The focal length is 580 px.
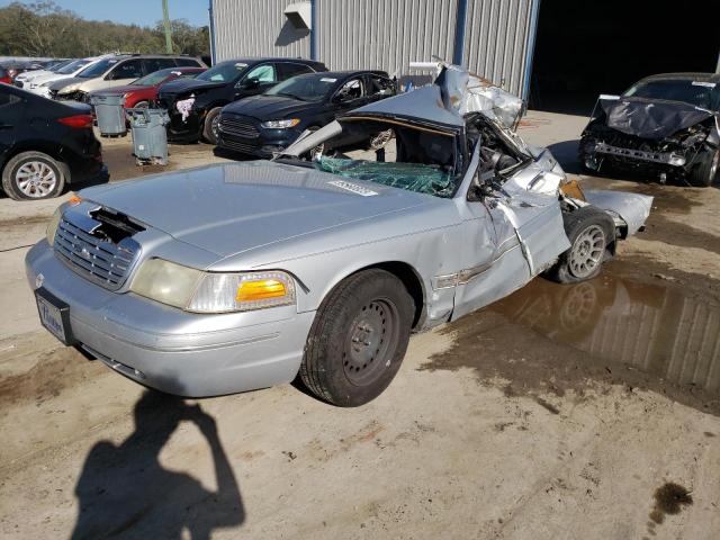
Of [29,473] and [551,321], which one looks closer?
[29,473]

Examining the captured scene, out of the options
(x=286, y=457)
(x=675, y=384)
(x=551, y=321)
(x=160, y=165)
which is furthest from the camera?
(x=160, y=165)

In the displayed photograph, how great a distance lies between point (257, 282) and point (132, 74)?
15.5 meters

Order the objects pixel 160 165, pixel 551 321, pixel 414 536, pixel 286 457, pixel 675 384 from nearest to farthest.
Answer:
1. pixel 414 536
2. pixel 286 457
3. pixel 675 384
4. pixel 551 321
5. pixel 160 165

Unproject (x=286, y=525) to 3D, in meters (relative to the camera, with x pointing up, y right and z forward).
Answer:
(-1.05, -0.30, 2.38)

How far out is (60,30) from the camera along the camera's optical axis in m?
58.6

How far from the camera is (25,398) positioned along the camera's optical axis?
3176mm

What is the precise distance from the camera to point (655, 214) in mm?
7590

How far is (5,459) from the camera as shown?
2.70m

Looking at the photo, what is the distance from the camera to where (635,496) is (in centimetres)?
261

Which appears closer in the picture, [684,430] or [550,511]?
[550,511]

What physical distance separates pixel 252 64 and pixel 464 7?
6498 mm

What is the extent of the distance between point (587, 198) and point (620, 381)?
8.45 feet

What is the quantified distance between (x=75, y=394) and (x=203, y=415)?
77 cm

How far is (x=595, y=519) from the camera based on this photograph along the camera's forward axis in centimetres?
247

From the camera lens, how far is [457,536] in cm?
236

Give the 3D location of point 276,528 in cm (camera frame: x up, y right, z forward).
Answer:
(-106, -34, 237)

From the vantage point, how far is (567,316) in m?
4.46

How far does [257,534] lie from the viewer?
7.65 feet

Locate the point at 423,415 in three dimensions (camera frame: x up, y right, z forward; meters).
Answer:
(-0.79, 0.34, 3.13)

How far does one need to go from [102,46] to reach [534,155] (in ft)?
217

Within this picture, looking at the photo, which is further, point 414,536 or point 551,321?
point 551,321

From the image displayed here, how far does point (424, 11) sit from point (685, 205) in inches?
425
